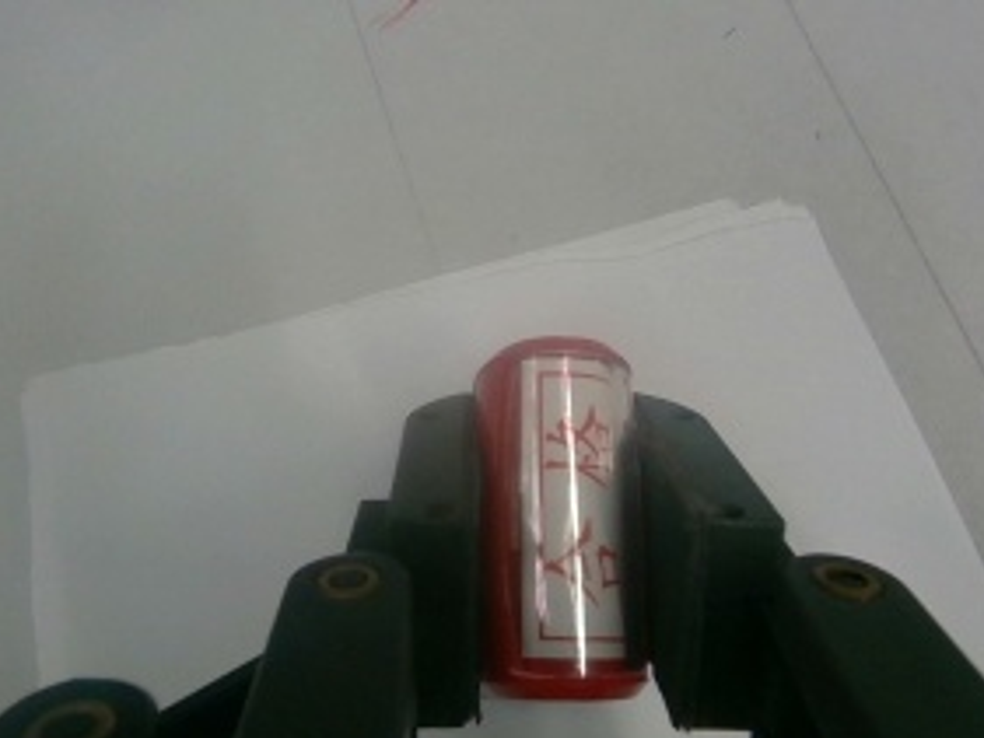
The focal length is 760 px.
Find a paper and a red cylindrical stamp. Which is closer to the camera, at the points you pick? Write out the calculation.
Paper: pixel (211, 445), depth ≈ 13.1 cm
Red cylindrical stamp: pixel (551, 389), depth ≈ 9.5 cm
Compare the depths: 9.5 < 13.1
Closer: red cylindrical stamp
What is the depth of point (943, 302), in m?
0.145
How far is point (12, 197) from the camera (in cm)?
14.4
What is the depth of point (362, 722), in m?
0.054
